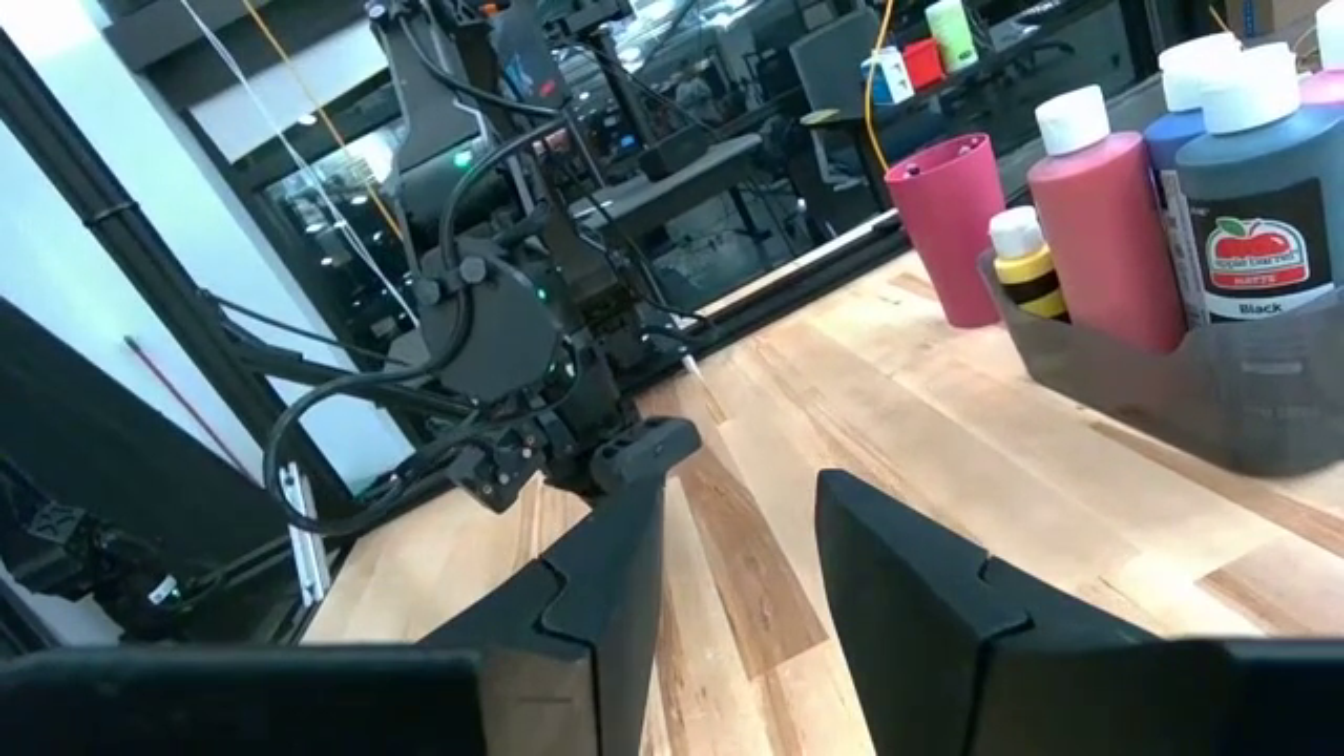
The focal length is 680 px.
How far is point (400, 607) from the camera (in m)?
0.564
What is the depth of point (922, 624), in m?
0.069
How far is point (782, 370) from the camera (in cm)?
62.9
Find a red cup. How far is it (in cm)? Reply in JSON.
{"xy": [946, 187], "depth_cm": 48.0}
